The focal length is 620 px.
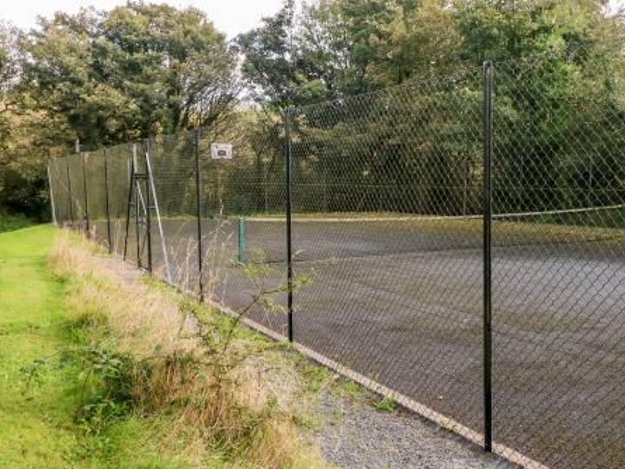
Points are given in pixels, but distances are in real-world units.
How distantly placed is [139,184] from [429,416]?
24.7 ft

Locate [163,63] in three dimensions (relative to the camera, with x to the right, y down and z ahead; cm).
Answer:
(-723, -828, 3047)

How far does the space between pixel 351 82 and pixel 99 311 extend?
23.0m

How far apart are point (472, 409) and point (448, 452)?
0.89m

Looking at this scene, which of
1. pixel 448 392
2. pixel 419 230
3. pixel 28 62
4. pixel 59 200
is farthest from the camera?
pixel 28 62

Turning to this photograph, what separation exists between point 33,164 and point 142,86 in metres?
6.04

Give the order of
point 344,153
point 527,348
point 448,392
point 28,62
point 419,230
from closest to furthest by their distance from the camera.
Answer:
point 448,392, point 527,348, point 344,153, point 419,230, point 28,62

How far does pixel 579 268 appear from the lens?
11.6m

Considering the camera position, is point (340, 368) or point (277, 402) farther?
point (340, 368)

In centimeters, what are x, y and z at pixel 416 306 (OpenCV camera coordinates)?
(137, 95, 809)

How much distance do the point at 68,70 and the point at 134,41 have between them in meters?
3.34

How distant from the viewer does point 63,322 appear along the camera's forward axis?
20.1 feet

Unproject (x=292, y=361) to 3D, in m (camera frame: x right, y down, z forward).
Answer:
(-0.17, 1.10, 5.30)

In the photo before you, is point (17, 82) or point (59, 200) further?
point (17, 82)

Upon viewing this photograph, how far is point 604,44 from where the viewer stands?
3.51 meters

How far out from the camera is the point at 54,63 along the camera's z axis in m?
29.1

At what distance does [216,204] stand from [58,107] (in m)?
19.4

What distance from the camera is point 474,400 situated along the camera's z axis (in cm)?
451

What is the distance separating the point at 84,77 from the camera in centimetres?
2863

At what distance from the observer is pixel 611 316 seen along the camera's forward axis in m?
7.59

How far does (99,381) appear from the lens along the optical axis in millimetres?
3953

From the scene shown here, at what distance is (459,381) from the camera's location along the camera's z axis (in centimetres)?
500

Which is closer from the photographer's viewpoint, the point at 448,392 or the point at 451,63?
the point at 448,392
